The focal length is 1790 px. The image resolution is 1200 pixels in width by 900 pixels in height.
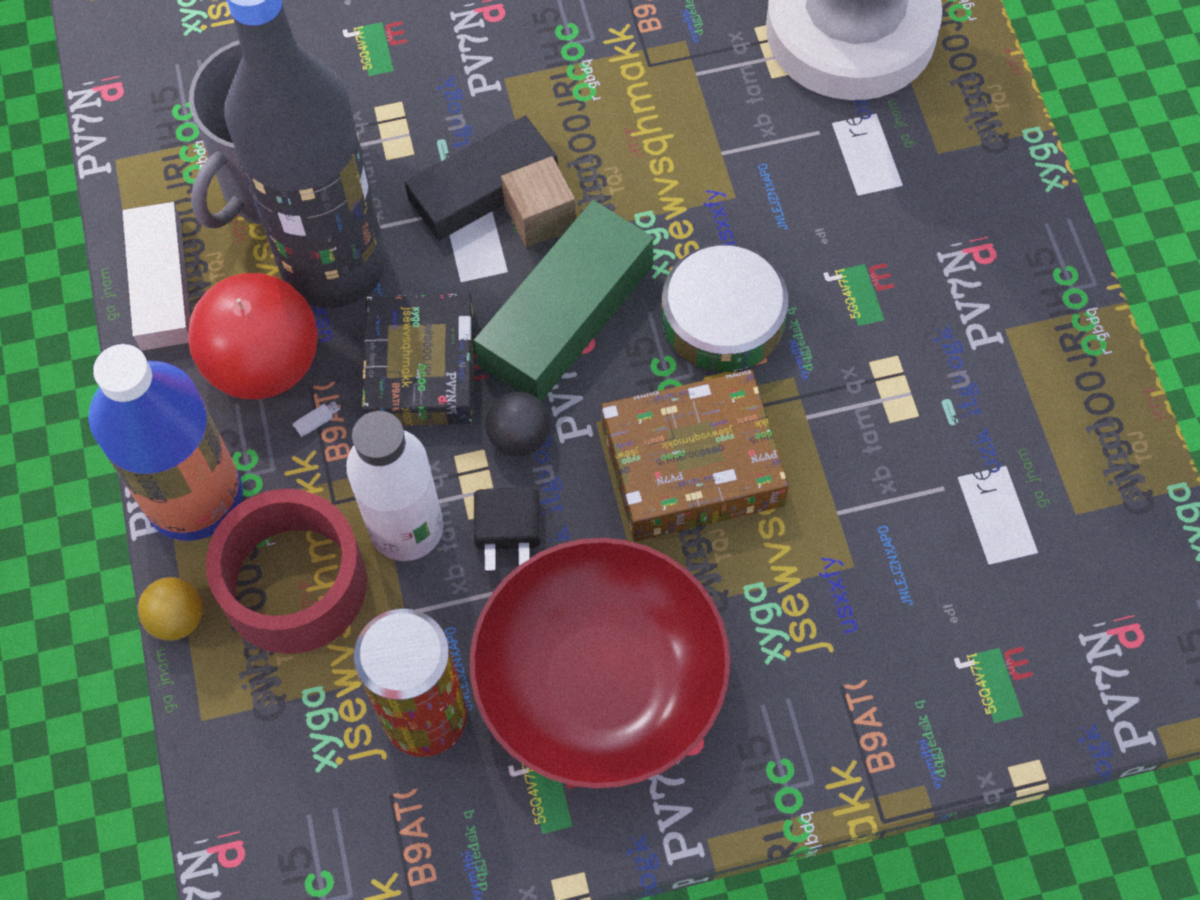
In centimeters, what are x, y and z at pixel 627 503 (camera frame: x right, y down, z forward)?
(1.8, 3.4, 115.0)

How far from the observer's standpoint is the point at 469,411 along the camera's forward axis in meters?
1.191

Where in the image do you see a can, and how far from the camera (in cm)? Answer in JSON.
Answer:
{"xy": [411, 682], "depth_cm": 99.6}

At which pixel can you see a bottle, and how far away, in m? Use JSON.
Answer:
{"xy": [163, 444], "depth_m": 1.057}

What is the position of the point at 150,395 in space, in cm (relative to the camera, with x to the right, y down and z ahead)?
(-26.1, -3.2, 103.9)

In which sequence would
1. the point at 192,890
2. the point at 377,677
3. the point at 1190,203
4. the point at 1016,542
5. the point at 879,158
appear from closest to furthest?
the point at 377,677, the point at 192,890, the point at 1016,542, the point at 879,158, the point at 1190,203

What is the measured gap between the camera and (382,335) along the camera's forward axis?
1.207 m

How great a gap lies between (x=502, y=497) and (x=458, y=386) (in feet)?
0.273

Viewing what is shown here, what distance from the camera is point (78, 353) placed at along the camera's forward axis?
1.934 metres

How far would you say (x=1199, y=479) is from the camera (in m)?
1.183

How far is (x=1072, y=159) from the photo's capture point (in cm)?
201.4

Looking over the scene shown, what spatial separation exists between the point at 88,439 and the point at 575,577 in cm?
92.0

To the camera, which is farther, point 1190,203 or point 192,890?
point 1190,203

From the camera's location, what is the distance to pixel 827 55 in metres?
1.286

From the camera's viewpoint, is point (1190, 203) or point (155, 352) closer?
point (155, 352)

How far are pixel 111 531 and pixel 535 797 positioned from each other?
0.887m

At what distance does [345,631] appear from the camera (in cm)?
115.0

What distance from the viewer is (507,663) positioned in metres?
1.123

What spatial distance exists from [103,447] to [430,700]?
250mm
